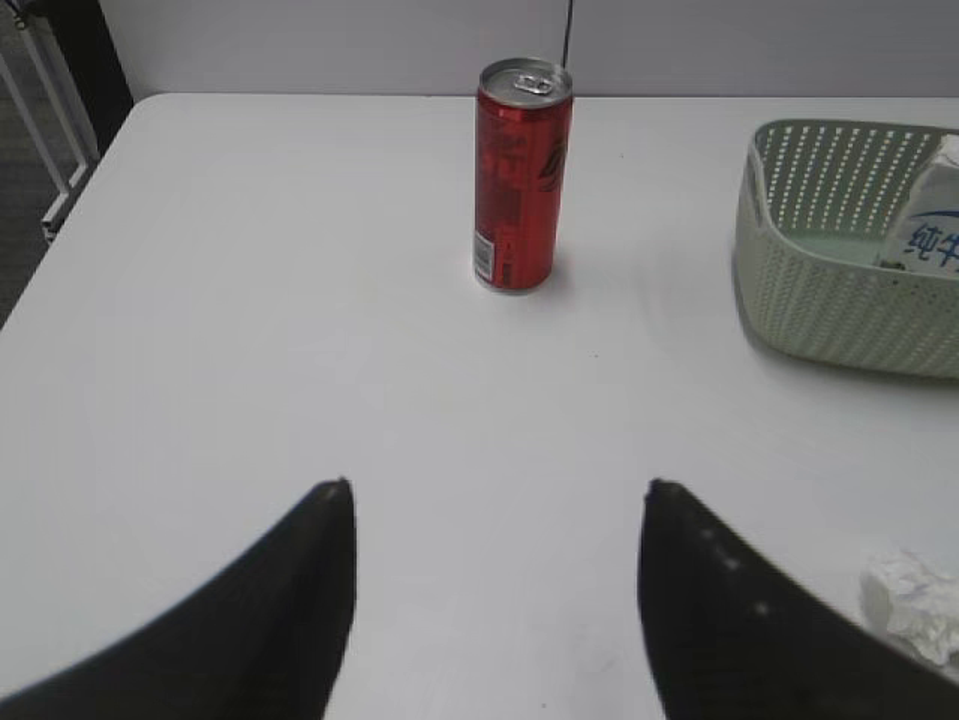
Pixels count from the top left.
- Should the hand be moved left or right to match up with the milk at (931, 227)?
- right
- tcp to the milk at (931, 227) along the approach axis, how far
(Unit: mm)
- about 354 millimetres
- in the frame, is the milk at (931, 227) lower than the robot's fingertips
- no
